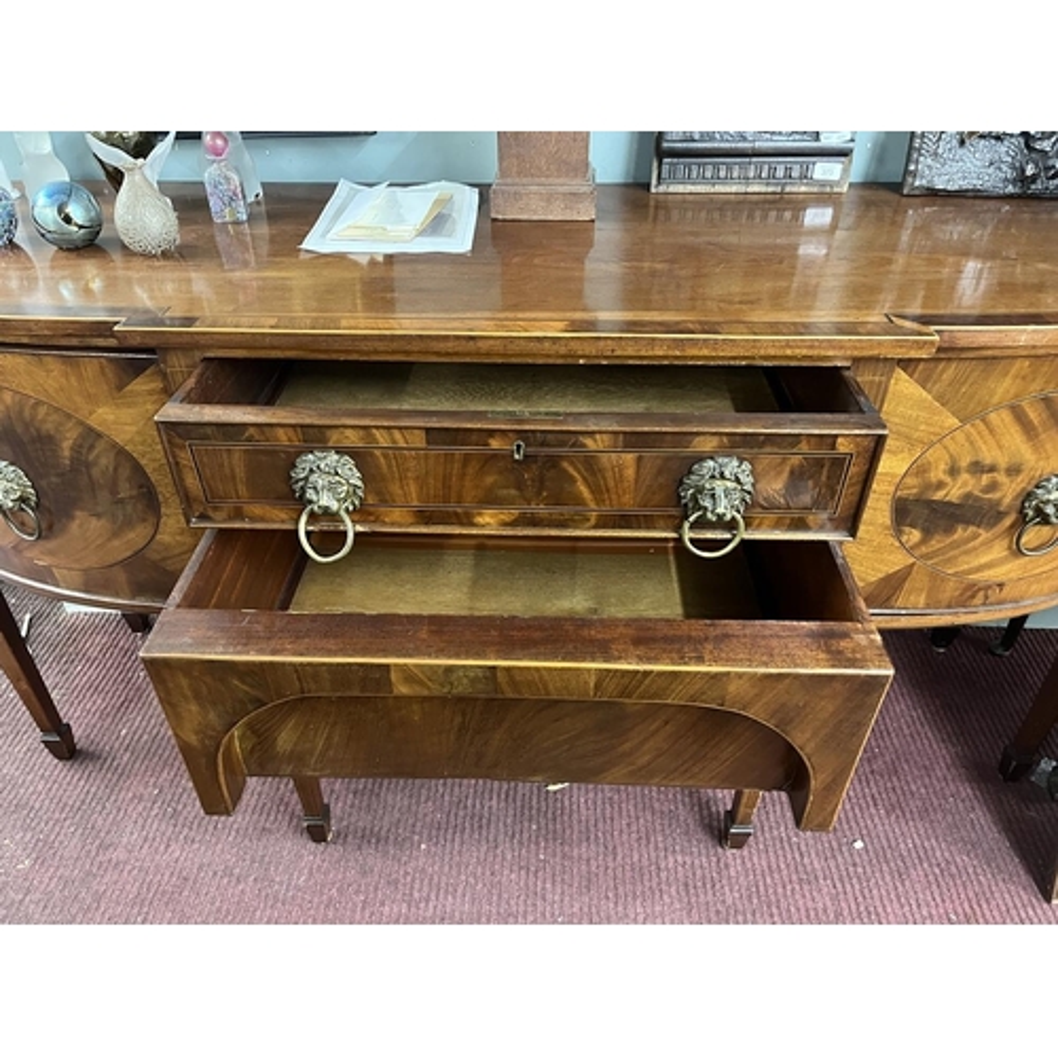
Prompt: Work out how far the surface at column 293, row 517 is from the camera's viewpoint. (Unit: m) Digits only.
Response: 1.27

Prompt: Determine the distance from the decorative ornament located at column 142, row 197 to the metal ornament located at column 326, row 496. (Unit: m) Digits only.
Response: 0.43

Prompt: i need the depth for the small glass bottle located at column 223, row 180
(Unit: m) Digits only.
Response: 1.46

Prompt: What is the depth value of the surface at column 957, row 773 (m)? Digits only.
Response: 1.77

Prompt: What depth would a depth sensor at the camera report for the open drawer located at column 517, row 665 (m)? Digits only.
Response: 1.13

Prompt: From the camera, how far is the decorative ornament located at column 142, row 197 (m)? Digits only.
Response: 1.37

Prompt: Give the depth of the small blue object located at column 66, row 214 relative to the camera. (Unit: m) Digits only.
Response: 1.38

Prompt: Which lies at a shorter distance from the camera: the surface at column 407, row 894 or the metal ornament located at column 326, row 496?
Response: metal ornament located at column 326, row 496

